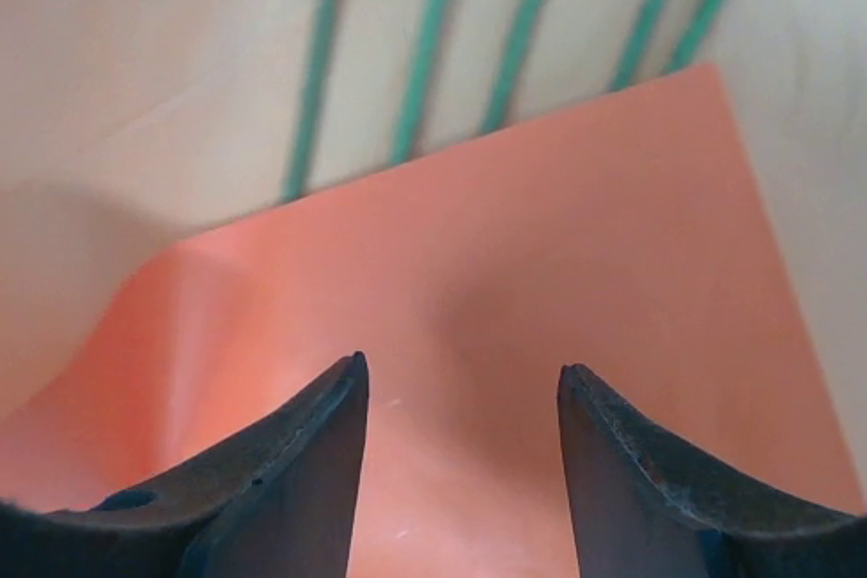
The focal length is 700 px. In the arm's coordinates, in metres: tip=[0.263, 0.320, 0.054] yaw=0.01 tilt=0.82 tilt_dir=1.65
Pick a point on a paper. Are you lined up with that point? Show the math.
Paper: at (502, 273)
Where the gripper would land if it went straight down: (475, 350)
Gap right in the image ≈ 0.007 m
Gap up in the image ≈ 0.021 m
Image right, in the arm's axes = (cos(yaw), sin(yaw)) = (cos(0.01), sin(0.01)) = (1.000, 0.010)
Image up, in the arm's axes = (-sin(yaw), cos(yaw)) = (-0.010, 1.000)
Move = gap right × image right + gap up × image up = 0.007 × (1.000, 0.010) + 0.021 × (-0.010, 1.000) = (0.007, 0.021) m
New position = tip + move = (0.263, 0.320) + (0.007, 0.021) = (0.270, 0.341) m
Length of the move = √(0.007² + 0.021²) = 0.022 m
Lined up (within 0.02 m)? 0.022 ≥ 0.02, so no
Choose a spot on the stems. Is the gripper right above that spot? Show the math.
Stems: at (431, 25)
Where the gripper would land if it went straight down: (475, 350)
Gap right in the image ≈ -0.012 m
Gap up in the image ≈ 0.086 m
Image right, in the arm's axes = (cos(yaw), sin(yaw)) = (cos(0.01), sin(0.01)) = (1.000, 0.010)
Image up, in the arm's axes = (-sin(yaw), cos(yaw)) = (-0.010, 1.000)
Move = gap right × image right + gap up × image up = -0.012 × (1.000, 0.010) + 0.086 × (-0.010, 1.000) = (-0.013, 0.086) m
New position = tip + move = (0.263, 0.320) + (-0.013, 0.086) = (0.250, 0.406) m
Length of the move = √((-0.013)² + 0.086²) = 0.087 m
Lined up (within 0.02 m)? 0.087 ≥ 0.02, so no
